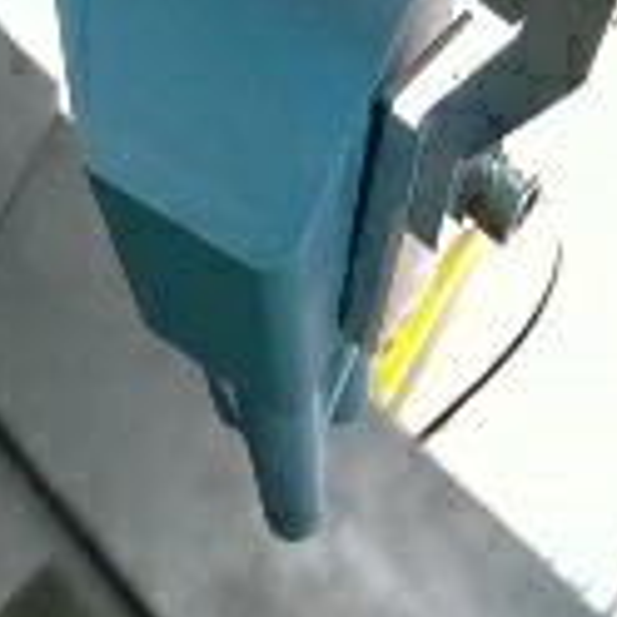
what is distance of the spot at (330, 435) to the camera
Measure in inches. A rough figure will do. 20 in.
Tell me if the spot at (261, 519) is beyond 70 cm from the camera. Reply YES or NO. NO.
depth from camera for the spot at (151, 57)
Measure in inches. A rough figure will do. 5 in.
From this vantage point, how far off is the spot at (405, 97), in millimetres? 114 mm.
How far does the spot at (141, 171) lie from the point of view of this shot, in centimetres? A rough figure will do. 11 cm.
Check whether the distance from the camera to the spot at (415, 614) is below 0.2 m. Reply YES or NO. NO.
